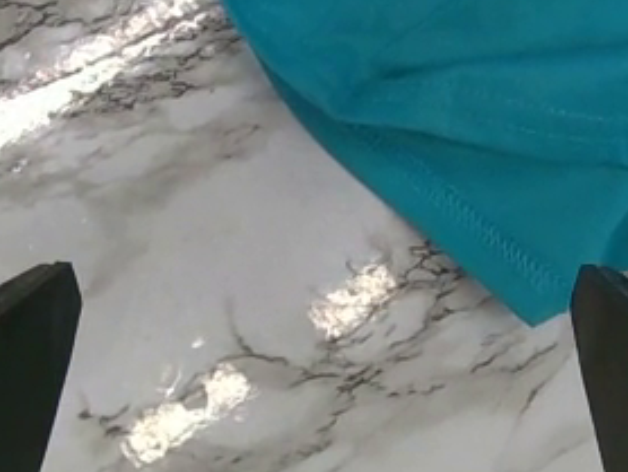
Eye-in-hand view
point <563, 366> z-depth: 29.4 cm
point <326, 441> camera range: 29.1 cm
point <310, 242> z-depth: 27.7 cm
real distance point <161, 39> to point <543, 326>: 15.2 cm
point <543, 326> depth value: 29.0 cm
